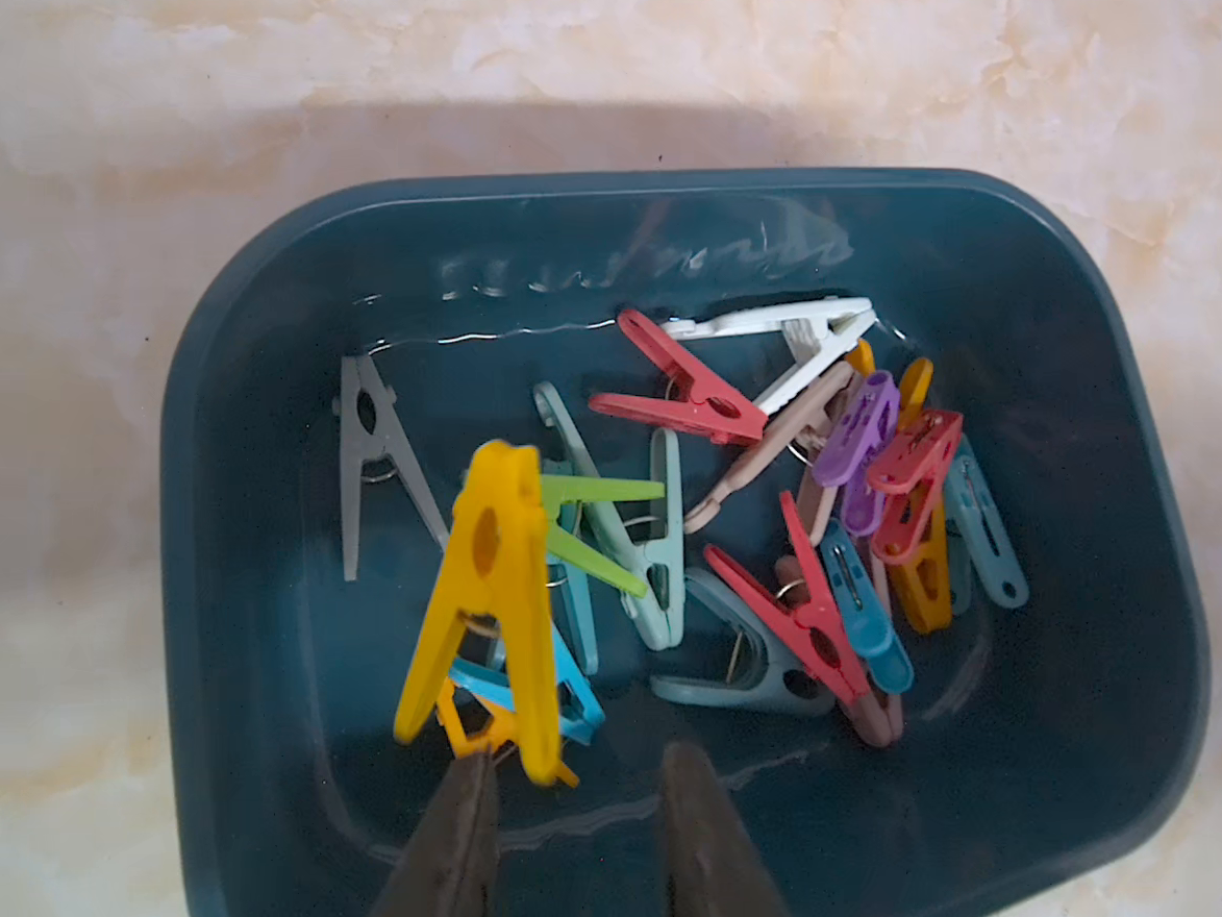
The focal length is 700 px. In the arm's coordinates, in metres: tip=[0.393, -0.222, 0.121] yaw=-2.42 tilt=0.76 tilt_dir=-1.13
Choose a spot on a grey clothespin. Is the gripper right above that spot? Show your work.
Grey clothespin: pixel (363, 402)
Going straight down, the gripper lands at: (533, 769)
Offset right in the image ≈ -0.033 m
Offset up in the image ≈ 0.073 m
Image right, in the arm's axes = (cos(yaw), sin(yaw)) = (cos(-2.42), sin(-2.42)) = (-0.751, -0.661)
Image up, in the arm's axes = (-sin(yaw), cos(yaw)) = (0.661, -0.751)
Move = offset right × image right + offset up × image up = -0.033 × (-0.751, -0.661) + 0.073 × (0.661, -0.751) = (0.073, -0.033) m
Goal = tip + move = (0.393, -0.222) + (0.073, -0.033) = (0.466, -0.255) m
Length of the move = √(0.073² + (-0.033)²) = 0.080 m
Lined up (within 0.02 m)? 0.080 ≥ 0.02, so no
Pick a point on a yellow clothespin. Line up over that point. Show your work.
Yellow clothespin: pixel (488, 579)
Going straight down, the gripper lands at: (533, 769)
Offset right in the image ≈ -0.008 m
Offset up in the image ≈ 0.029 m
Image right, in the arm's axes = (cos(yaw), sin(yaw)) = (cos(-2.42), sin(-2.42)) = (-0.751, -0.661)
Image up, in the arm's axes = (-sin(yaw), cos(yaw)) = (0.661, -0.751)
Move = offset right × image right + offset up × image up = -0.008 × (-0.751, -0.661) + 0.029 × (0.661, -0.751) = (0.025, -0.016) m
Goal = tip + move = (0.393, -0.222) + (0.025, -0.016) = (0.418, -0.238) m
Length of the move = √(0.025² + (-0.016)²) = 0.030 m
Lined up before the move (within 0.02 m)? 0.030 ≥ 0.02, so no
